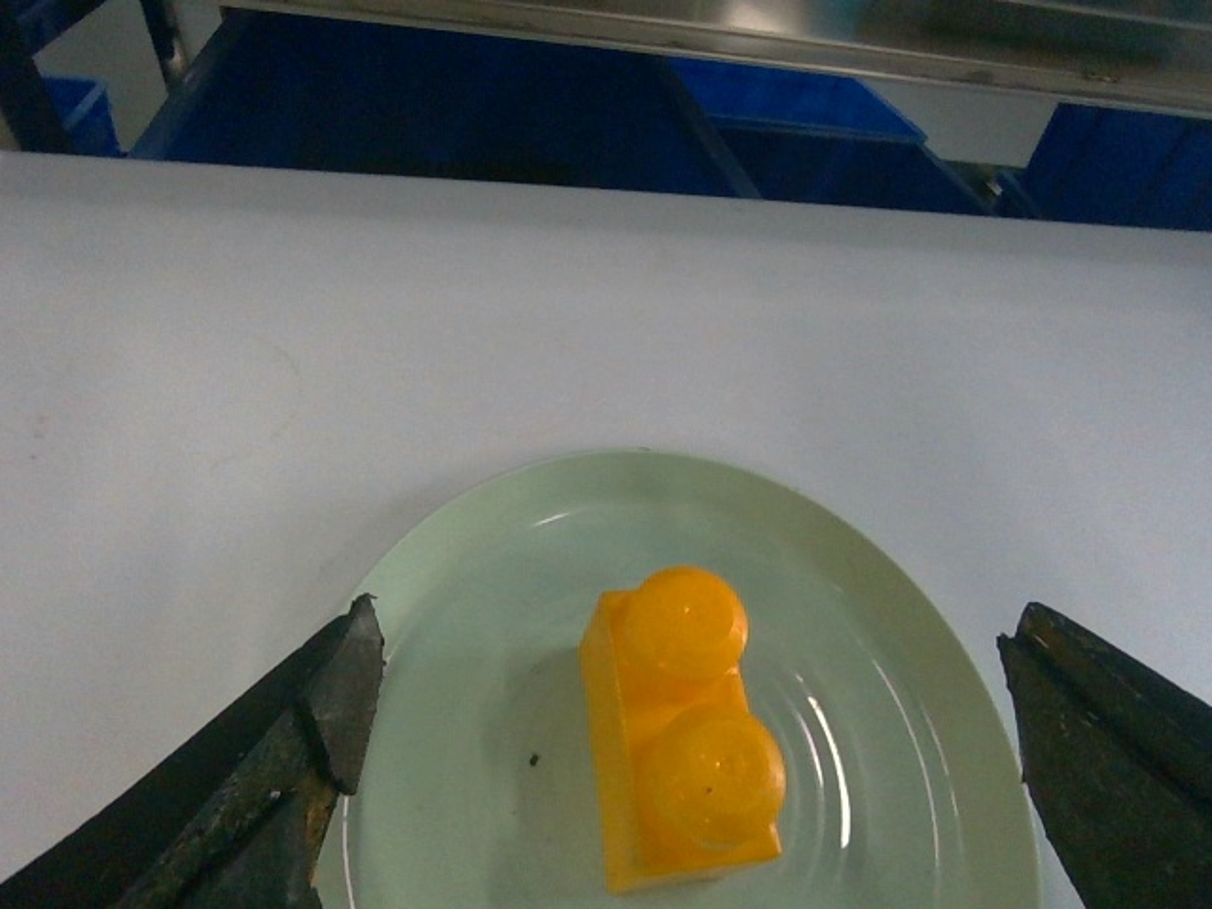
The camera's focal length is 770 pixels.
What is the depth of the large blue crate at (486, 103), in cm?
51.4
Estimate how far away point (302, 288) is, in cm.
28.3
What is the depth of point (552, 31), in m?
0.284
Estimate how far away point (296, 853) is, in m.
0.082
